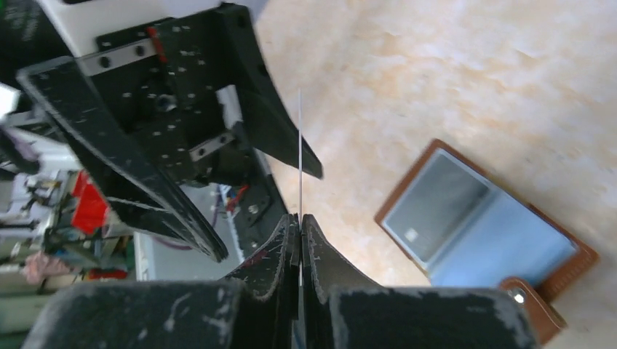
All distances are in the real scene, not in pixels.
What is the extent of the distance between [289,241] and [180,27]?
0.154 meters

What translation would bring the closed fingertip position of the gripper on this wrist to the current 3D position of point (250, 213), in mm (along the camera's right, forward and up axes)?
(-87, 345, -37)

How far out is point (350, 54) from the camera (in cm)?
40.4

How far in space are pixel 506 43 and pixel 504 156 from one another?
99 millimetres

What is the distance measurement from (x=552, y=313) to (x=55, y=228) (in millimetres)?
3349

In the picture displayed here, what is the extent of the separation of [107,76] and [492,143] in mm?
283

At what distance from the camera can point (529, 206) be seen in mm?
225

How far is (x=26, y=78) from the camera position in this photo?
0.458ft

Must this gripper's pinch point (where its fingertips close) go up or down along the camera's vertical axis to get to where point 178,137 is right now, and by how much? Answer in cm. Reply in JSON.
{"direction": "up", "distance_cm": 4.6}

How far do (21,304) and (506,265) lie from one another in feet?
14.622

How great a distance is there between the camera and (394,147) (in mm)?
333

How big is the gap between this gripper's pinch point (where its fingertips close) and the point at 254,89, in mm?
104

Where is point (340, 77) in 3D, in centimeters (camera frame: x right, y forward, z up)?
(4.1, 41.1, 13.0)

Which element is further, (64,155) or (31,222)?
(31,222)

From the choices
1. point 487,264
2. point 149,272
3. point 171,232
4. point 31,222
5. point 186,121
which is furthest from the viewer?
point 31,222

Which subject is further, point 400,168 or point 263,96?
point 400,168

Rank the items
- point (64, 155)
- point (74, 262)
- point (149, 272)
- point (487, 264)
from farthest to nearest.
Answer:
1. point (74, 262)
2. point (149, 272)
3. point (64, 155)
4. point (487, 264)

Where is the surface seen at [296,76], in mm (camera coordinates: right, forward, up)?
(-19, 484, 154)

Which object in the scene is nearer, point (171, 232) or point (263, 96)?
point (171, 232)

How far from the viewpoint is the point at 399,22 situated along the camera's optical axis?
35.4cm

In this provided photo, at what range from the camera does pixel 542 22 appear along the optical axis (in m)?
0.250

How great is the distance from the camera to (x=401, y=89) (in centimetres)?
33.9

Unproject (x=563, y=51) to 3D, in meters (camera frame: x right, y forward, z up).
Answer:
(0.194, 0.237, 0.095)

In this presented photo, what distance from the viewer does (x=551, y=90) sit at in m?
0.238

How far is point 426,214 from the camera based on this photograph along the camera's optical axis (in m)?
0.285

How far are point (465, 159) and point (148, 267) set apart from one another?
2.646ft

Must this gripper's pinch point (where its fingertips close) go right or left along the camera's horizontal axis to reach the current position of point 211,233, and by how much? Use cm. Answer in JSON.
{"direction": "left", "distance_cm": 4.7}
